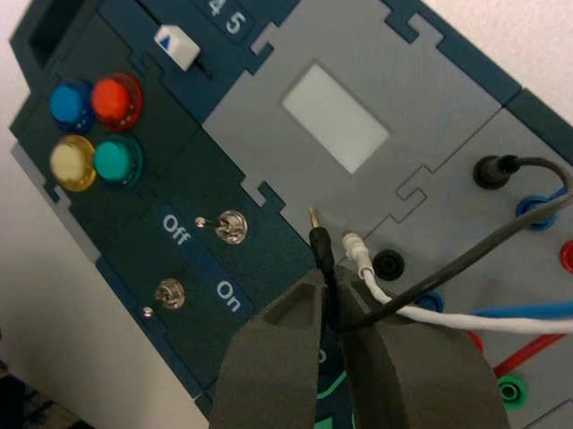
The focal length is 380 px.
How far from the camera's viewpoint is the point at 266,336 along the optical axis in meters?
0.083

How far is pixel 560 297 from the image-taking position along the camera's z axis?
0.455 ft

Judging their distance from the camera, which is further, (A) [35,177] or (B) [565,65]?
(A) [35,177]

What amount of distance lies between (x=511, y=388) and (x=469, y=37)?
194 mm

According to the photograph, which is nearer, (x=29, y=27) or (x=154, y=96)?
(x=154, y=96)

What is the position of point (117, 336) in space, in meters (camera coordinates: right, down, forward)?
(-0.145, 0.106, 0.336)

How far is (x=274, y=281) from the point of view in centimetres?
18.4

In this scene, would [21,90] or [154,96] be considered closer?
[154,96]

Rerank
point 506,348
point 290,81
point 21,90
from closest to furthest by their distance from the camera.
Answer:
point 506,348 < point 290,81 < point 21,90

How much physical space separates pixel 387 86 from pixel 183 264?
13.5cm

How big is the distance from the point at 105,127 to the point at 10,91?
0.236 m

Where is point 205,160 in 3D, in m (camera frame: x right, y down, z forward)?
(-0.041, -0.028, 0.197)

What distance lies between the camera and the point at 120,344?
0.335 m

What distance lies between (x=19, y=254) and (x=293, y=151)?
13.29 inches

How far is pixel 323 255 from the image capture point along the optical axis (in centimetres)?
14.6

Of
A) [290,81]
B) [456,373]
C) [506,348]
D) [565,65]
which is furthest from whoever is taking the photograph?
[565,65]

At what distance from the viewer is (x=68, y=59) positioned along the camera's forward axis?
22.9cm

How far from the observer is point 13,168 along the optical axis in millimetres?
379

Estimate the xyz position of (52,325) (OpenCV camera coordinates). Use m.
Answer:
(-0.218, 0.105, 0.367)

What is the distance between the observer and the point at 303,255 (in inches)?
7.01

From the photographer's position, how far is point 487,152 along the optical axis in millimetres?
146

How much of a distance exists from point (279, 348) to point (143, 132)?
0.555ft
